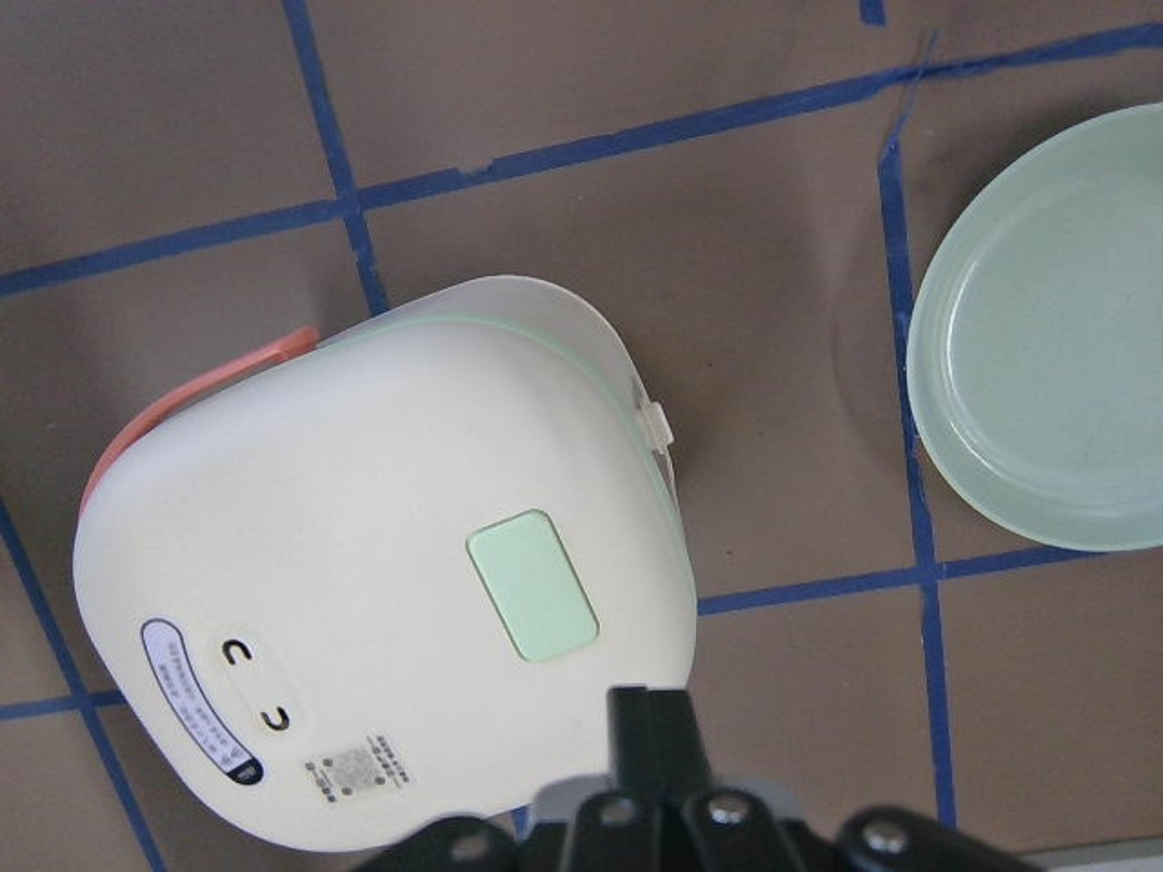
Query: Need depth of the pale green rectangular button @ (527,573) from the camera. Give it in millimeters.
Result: It's roughly 240 mm from the lens.
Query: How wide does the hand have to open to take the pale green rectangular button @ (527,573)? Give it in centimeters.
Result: Just about 2.5 cm.
